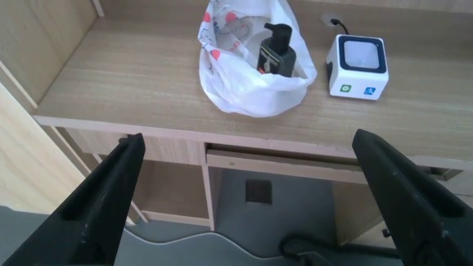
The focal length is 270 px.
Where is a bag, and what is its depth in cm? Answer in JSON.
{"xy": [247, 92], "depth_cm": 43.4}
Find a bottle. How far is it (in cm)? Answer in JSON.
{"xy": [277, 56], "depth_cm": 44.9}
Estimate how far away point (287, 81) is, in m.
0.426
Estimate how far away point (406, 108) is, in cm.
52.0
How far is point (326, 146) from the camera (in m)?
0.469
